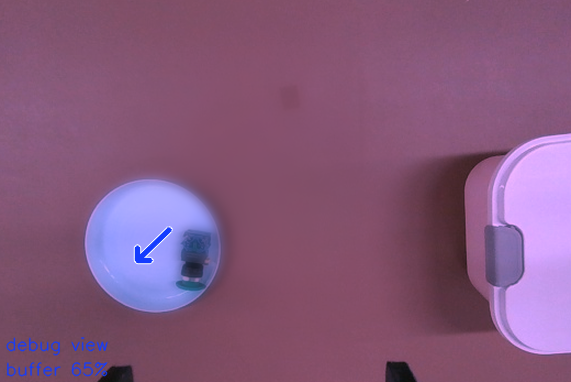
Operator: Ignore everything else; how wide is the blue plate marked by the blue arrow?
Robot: Around 18.5 cm
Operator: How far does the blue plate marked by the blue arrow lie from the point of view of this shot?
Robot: Around 59.2 cm
